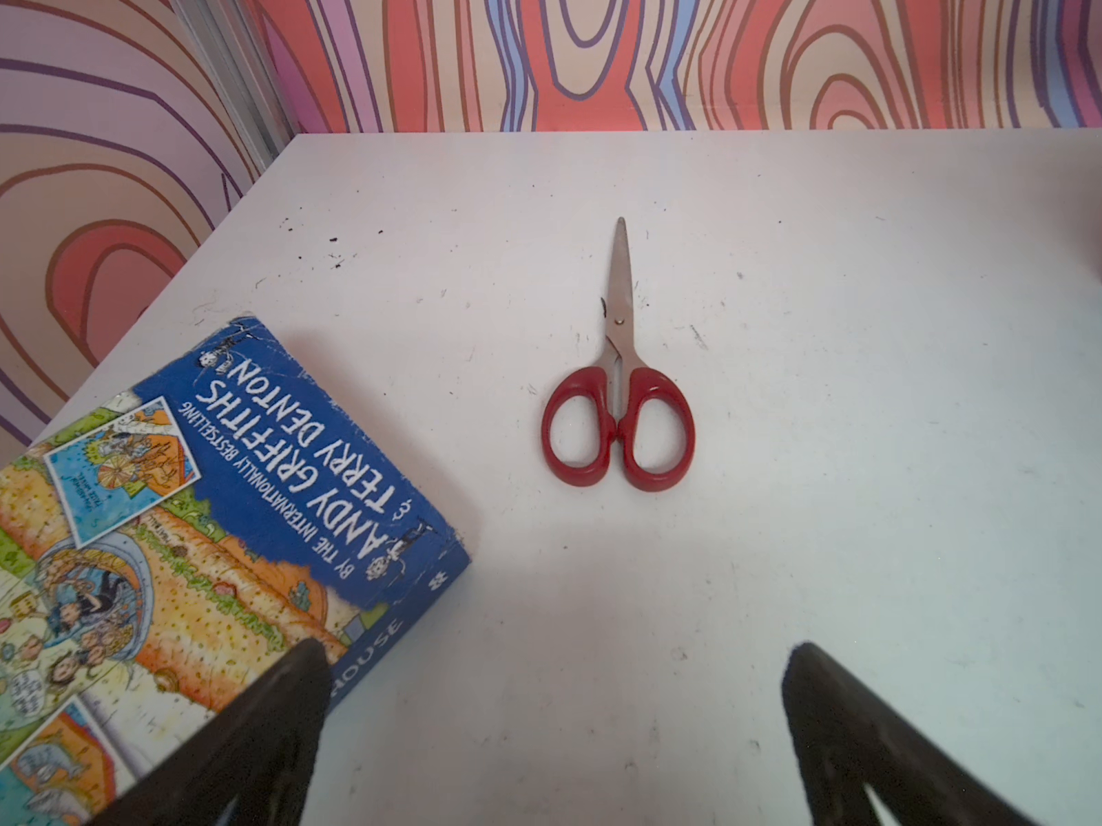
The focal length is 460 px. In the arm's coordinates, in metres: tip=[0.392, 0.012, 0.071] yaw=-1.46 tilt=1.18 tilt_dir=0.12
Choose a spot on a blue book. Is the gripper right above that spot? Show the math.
Blue book: at (212, 526)
Going straight down, the gripper lands at: (557, 719)
Offset right in the image ≈ -0.112 m
Offset up in the image ≈ 0.048 m
Image right, in the arm's axes = (cos(yaw), sin(yaw)) = (cos(-1.46), sin(-1.46)) = (0.111, -0.994)
Image up, in the arm's axes = (-sin(yaw), cos(yaw)) = (0.994, 0.111)
Move = offset right × image right + offset up × image up = -0.112 × (0.111, -0.994) + 0.048 × (0.994, 0.111) = (0.035, 0.117) m
Target = tip + move = (0.392, 0.012) + (0.035, 0.117) = (0.427, 0.129) m
Distance to move = √(0.035² + 0.117²) = 0.122 m
Lined up (within 0.02 m)? 0.122 ≥ 0.02, so no
